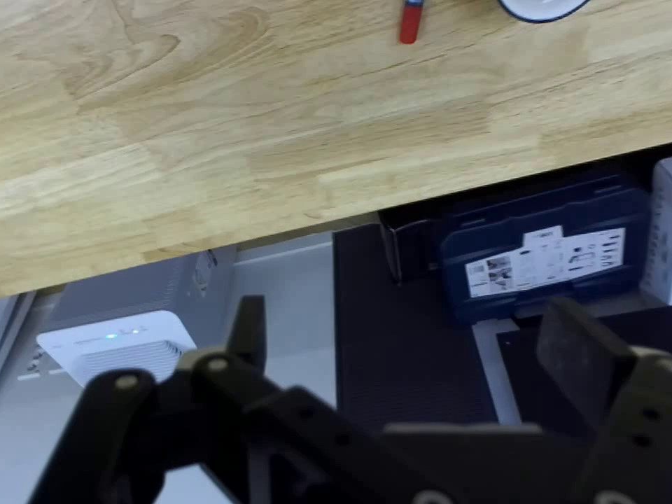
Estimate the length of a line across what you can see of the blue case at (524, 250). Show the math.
True span ≈ 38.1 cm
Edge pixels: (441, 270), (648, 222)
Apparent span = √((648 - 441)² + (270 - 222)²) = 212 px
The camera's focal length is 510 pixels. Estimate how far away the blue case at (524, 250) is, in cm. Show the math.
Distance from the camera = focal length × true span / apparent span = 510 × 38.1 / 212 = 91.7 cm
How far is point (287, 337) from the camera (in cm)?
129.7
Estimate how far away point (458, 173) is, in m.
0.630
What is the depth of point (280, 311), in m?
1.365
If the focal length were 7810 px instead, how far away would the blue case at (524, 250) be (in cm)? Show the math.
Distance from the camera = focal length × true span / apparent span = 7810 × 38.1 / 212 = 1403.6 cm
